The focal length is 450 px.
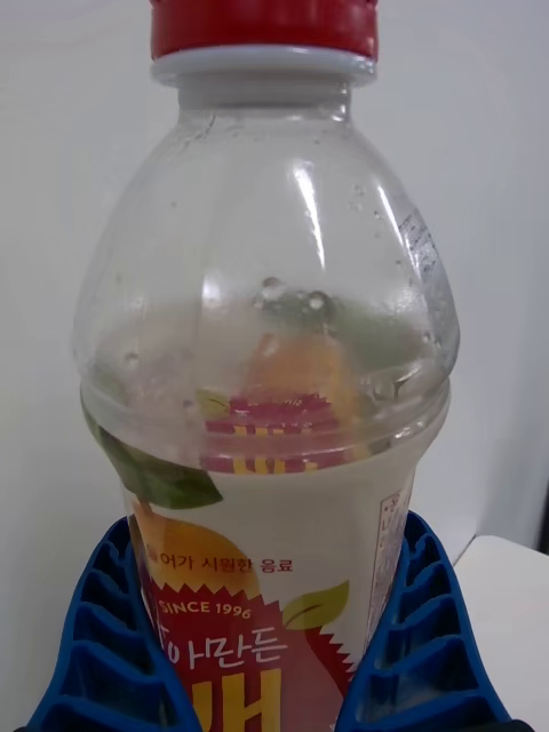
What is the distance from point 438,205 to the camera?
1.214 feet

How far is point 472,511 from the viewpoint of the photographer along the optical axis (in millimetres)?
674

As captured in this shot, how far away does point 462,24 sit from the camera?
335 mm

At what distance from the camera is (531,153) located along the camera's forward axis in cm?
51.0

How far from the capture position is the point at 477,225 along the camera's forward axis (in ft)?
1.45

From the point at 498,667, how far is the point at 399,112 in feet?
1.92

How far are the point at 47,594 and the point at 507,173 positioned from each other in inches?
21.19

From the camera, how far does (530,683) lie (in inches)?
19.49

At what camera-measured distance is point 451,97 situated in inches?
13.64

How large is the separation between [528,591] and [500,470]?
186 mm

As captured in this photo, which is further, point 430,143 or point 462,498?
point 462,498

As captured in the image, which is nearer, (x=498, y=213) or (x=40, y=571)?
(x=40, y=571)

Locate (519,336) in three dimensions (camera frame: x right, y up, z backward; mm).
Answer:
(362, 46, -654)

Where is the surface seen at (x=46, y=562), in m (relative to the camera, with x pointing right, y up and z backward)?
(-0.093, -0.080, -0.183)

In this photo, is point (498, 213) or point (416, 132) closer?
point (416, 132)

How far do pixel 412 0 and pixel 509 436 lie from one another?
645 millimetres

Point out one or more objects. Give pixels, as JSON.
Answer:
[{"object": "red cap", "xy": [263, 25]}]

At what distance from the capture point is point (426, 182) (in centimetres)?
34.7
